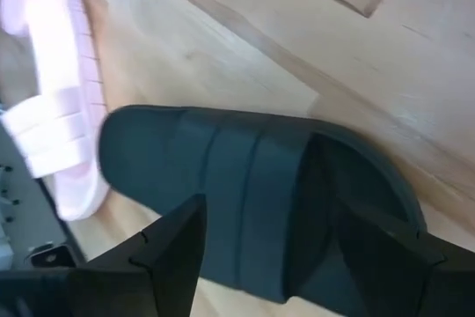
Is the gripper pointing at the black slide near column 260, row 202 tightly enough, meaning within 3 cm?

yep

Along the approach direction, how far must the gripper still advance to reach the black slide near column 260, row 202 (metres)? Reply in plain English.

The black slide near column 260, row 202 lies ahead of the gripper tips, along the gripper axis, by 0.023 m.

